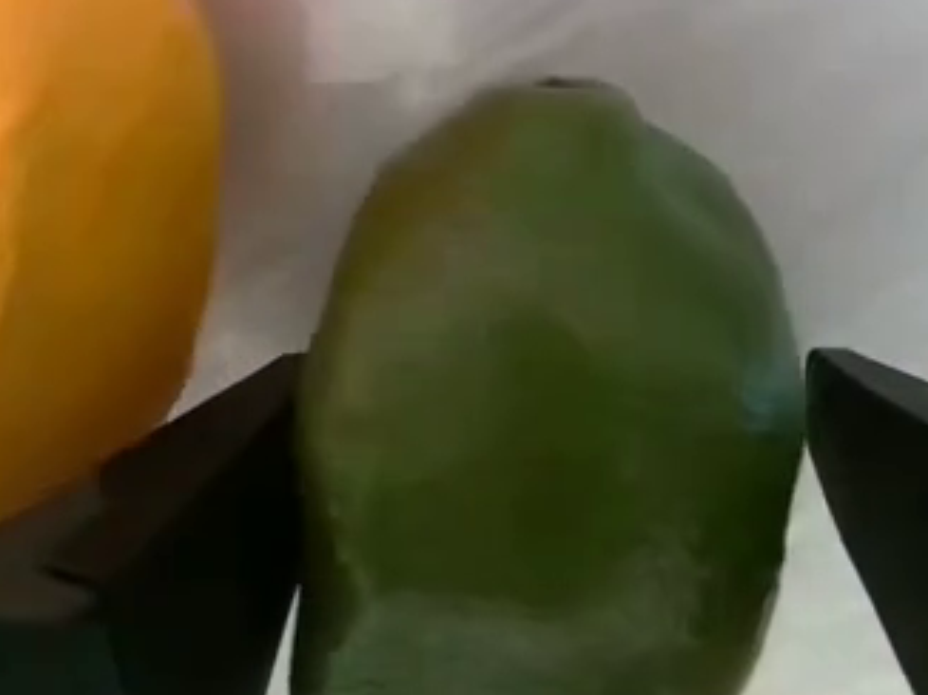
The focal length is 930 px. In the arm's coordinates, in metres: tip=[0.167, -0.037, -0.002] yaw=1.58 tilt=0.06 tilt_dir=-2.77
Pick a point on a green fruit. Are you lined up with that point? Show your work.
Green fruit: pixel (556, 397)
Going straight down, the gripper lands at: (556, 401)
Offset right in the picture ≈ -0.003 m
Offset up in the picture ≈ 0.016 m
Picture right, in the arm's axes = (cos(yaw), sin(yaw)) = (cos(1.58), sin(1.58)) = (-0.009, 1.000)
Picture up, in the arm's axes = (-sin(yaw), cos(yaw)) = (-1.000, -0.009)
Move = offset right × picture right + offset up × picture up = -0.003 × (-0.009, 1.000) + 0.016 × (-1.000, -0.009) = (-0.016, -0.003) m
Target = tip + move = (0.167, -0.037) + (-0.016, -0.003) = (0.151, -0.040) m
Length of the move = √((-0.016)² + (-0.003)²) = 0.016 m
Lined up (within 0.02 m)? 0.016 < 0.02, so yes
